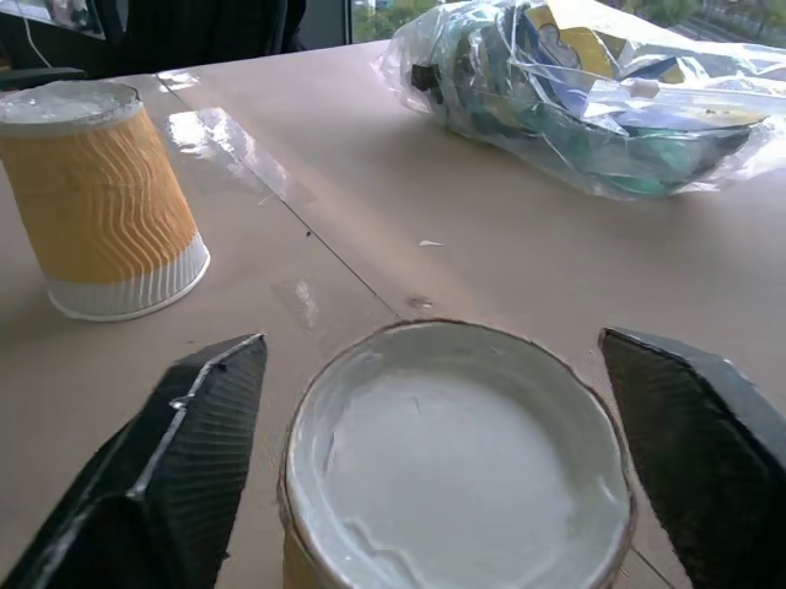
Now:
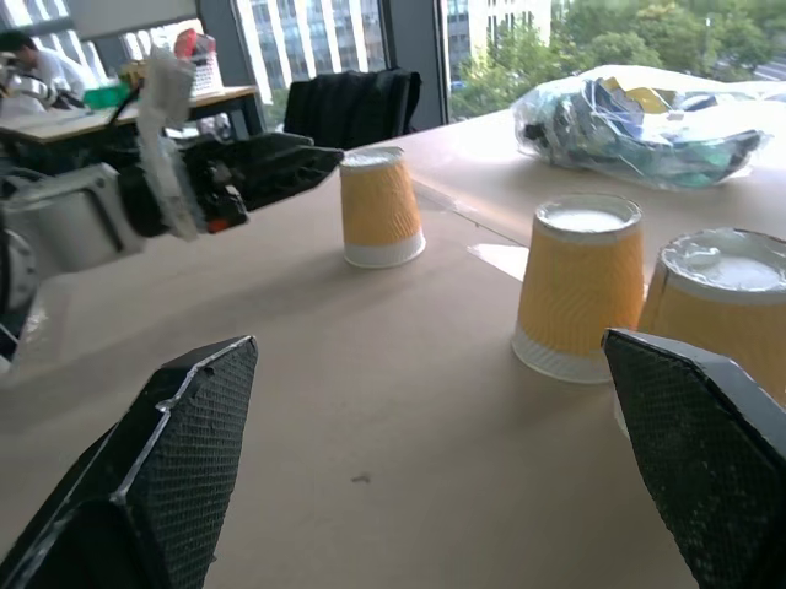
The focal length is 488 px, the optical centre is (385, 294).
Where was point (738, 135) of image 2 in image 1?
[719, 130]
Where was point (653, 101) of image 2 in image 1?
[598, 53]
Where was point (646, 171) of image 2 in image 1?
[578, 163]
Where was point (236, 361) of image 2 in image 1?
on the gripper
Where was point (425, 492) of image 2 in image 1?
out of view
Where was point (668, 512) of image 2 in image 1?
on the gripper
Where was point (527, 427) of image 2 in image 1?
out of view
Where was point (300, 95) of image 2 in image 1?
out of view
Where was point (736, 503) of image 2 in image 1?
on the gripper
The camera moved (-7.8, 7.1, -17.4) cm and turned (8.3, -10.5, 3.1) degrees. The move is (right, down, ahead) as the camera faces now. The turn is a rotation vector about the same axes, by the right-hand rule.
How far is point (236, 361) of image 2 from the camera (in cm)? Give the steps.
Same point in image 1: it moves with the camera, so can't triangulate
Depth by eye: about 9.0 cm
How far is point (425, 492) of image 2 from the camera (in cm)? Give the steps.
Same point in image 1: out of view, so can't triangulate
Depth by eye: about 21.4 cm
